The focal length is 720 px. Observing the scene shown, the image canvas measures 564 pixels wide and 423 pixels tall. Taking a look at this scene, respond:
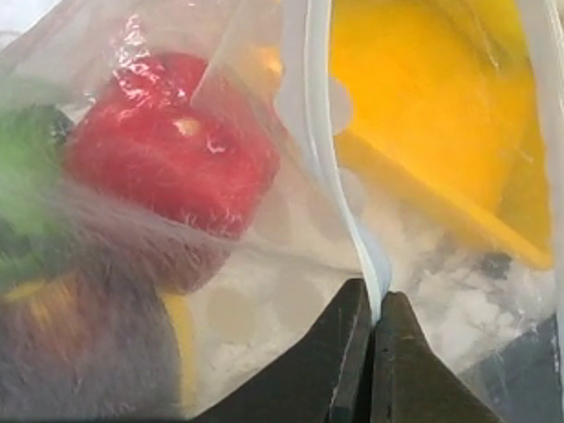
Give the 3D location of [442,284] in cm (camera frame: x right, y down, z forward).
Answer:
(10.8, 4.9, 47.4)

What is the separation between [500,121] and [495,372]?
0.18 meters

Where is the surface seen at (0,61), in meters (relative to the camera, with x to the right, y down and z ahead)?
(-0.123, -0.067, 0.344)

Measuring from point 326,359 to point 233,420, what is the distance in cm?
2.4

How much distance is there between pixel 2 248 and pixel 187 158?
8.6 cm

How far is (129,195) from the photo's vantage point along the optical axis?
250 millimetres

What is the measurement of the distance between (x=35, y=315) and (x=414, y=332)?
7.94 inches

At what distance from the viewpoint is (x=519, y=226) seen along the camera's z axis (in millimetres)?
478

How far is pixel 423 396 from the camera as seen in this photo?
0.288 feet

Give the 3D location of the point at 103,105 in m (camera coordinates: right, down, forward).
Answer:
(-0.058, -0.035, 0.252)

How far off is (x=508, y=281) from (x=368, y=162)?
0.16 m

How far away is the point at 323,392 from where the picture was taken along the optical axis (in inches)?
3.54

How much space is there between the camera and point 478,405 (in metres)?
0.08

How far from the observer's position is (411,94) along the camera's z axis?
18.67 inches

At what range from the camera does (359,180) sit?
434 millimetres

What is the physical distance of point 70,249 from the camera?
274 millimetres

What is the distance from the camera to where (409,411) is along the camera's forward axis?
0.08m
